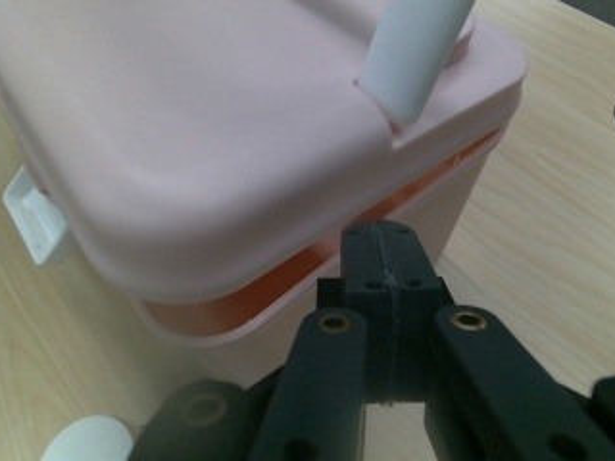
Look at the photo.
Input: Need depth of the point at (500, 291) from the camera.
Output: About 25.0 cm.
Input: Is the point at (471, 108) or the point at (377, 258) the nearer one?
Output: The point at (377, 258).
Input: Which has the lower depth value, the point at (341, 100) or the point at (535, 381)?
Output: The point at (535, 381).
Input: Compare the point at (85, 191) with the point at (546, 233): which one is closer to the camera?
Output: The point at (85, 191).
